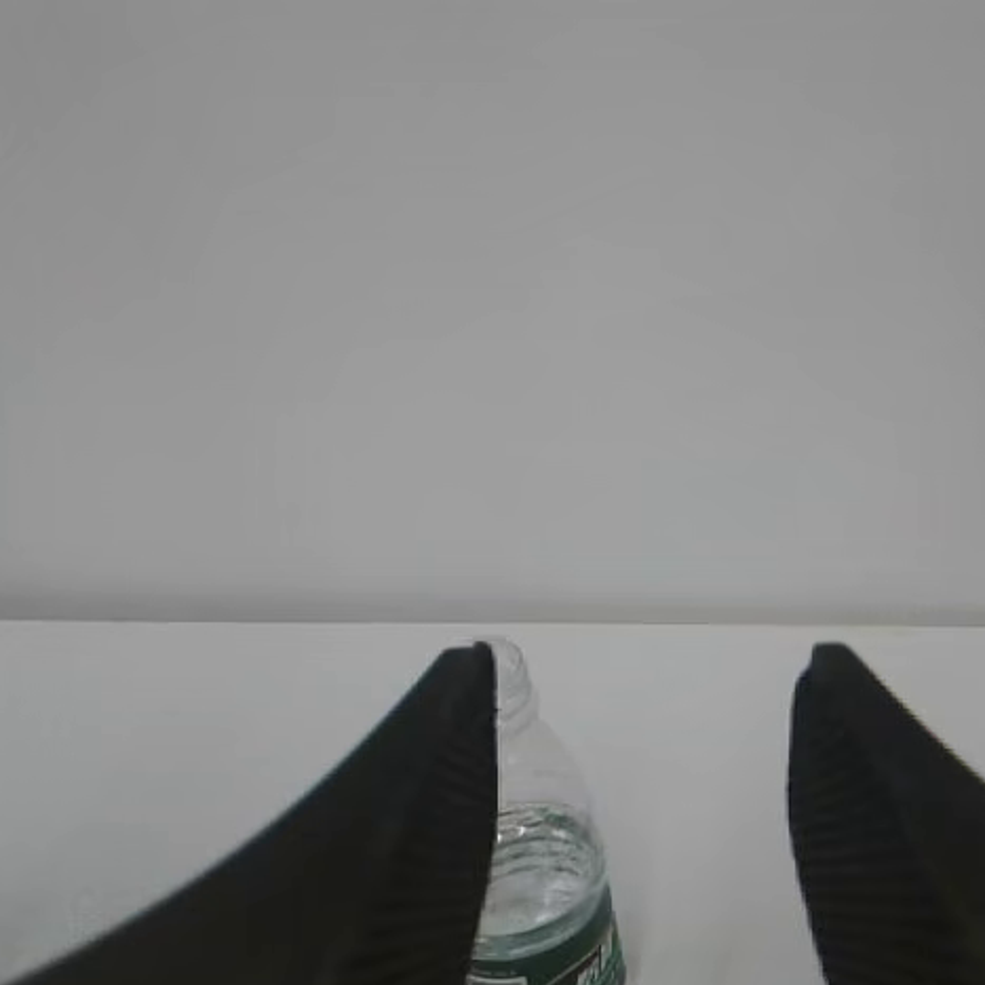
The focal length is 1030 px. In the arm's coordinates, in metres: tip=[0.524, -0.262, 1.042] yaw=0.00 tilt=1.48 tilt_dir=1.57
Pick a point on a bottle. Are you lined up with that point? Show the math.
Bottle: pixel (545, 950)
Spot straight below the gripper: below the image
Offset right in the image ≈ -0.041 m
Offset up in the image ≈ 0.123 m
Image right, in the arm's axes = (cos(yaw), sin(yaw)) = (cos(0.00), sin(0.00)) = (1.000, 0.000)
Image up, in the arm's axes = (-sin(yaw), cos(yaw)) = (0.000, 1.000)
Move = offset right × image right + offset up × image up = -0.041 × (1.000, 0.000) + 0.123 × (0.000, 1.000) = (-0.041, 0.123) m
Target = tip + move = (0.524, -0.262) + (-0.041, 0.123) = (0.483, -0.139) m
Distance to move = √((-0.041)² + 0.123²) = 0.130 m
Lined up (within 0.02 m)? 0.130 ≥ 0.02, so no
